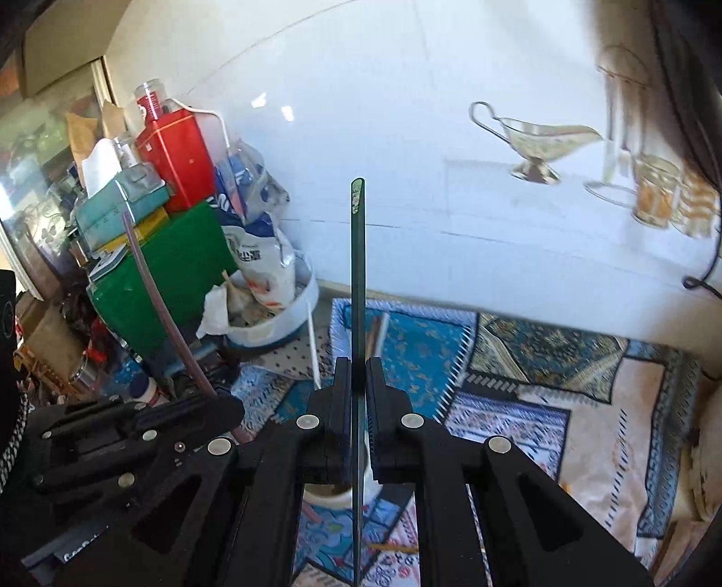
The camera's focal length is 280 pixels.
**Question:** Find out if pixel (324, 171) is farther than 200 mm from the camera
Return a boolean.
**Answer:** true

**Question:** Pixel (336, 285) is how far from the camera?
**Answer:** approximately 502 mm

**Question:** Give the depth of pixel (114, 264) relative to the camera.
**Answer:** approximately 322 mm

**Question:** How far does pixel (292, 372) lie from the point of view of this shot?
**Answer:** approximately 413 mm

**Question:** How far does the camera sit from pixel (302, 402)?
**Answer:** approximately 387 mm

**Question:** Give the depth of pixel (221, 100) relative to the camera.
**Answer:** approximately 332 mm

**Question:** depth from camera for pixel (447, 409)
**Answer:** approximately 334 mm

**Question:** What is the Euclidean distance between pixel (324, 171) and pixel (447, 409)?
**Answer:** approximately 355 mm

